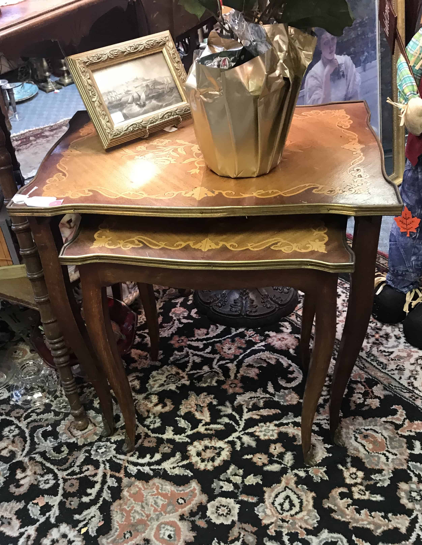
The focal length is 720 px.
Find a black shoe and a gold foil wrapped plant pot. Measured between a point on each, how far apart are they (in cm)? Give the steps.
Black shoe: at (389, 304), depth: about 147.3 cm
Gold foil wrapped plant pot: at (249, 103), depth: about 95.9 cm
Difference in the image plane: about 42.5 cm
Depth difference = 147.3 - 95.9 = 51.4 cm
Distance = sqrt(difference in the image plane^2 + depth difference^2) = sqrt(42.5^2 + 51.4^2) = 66.7 cm
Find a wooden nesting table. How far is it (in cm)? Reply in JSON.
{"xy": [195, 191], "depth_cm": 102.1}
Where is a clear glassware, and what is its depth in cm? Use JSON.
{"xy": [34, 384], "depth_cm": 139.6}
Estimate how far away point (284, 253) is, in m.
0.979
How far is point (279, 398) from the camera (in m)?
1.326
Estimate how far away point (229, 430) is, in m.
1.273
